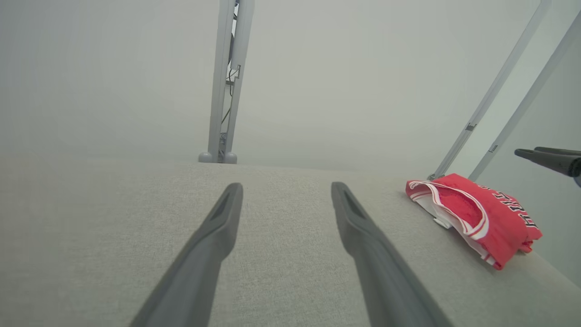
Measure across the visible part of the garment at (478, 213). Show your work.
Real size ≈ 20.1 cm
Edge pixels: (436, 179), (528, 252)
Apparent size = √((528 - 436)² + (252 - 179)²) = 117 px
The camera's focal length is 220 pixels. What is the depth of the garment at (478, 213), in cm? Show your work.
Depth = focal length × real size / apparent size = 220 × 20.1 / 117 = 37.8 cm
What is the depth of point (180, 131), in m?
0.60
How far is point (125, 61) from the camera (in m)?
0.49
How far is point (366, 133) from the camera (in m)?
0.81
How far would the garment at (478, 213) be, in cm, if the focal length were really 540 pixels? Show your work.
Depth = focal length × real size / apparent size = 540 × 20.1 / 117 = 92.8 cm
